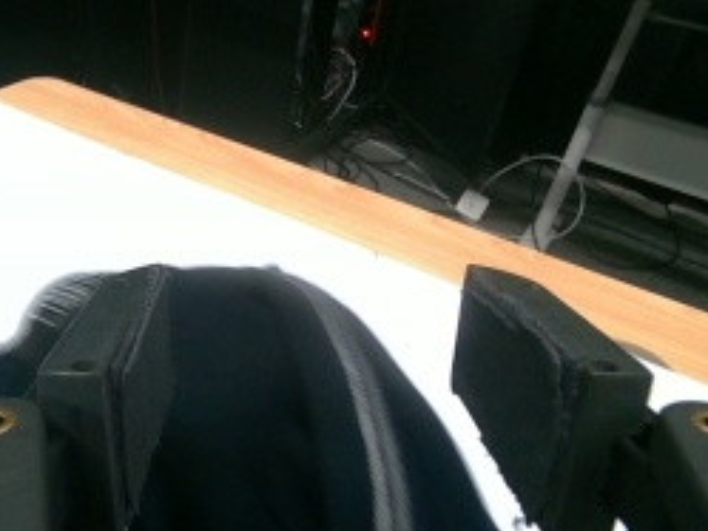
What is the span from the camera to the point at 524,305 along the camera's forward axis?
93 mm

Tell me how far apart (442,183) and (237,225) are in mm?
1515

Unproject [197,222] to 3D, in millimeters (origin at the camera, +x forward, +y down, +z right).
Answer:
(376, -26, -97)

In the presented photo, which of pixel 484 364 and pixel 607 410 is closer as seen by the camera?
pixel 607 410

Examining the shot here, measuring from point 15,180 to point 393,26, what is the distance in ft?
5.32

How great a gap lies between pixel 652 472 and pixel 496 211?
1768 millimetres

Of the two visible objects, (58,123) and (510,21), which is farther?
(510,21)

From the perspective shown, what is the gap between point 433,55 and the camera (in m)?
1.72

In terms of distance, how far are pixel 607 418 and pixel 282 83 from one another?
158.8 cm

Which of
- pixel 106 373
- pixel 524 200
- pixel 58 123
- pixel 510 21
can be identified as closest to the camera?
pixel 106 373

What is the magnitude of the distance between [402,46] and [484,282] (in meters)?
1.84

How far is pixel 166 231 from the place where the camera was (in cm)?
36.4

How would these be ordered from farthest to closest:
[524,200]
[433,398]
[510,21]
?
[524,200], [510,21], [433,398]

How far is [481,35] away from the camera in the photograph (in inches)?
61.16

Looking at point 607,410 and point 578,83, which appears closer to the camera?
point 607,410

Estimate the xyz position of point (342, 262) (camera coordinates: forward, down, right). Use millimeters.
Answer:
(366, -1, -8)

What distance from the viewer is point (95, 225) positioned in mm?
356

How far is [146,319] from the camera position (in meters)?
0.08

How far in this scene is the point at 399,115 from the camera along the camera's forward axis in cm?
192.7

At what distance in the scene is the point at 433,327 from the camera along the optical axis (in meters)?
0.33

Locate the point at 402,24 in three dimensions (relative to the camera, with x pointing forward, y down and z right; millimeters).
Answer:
(1805, -678, 128)

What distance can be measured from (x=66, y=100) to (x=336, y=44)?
1.38 metres

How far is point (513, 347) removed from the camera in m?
0.09
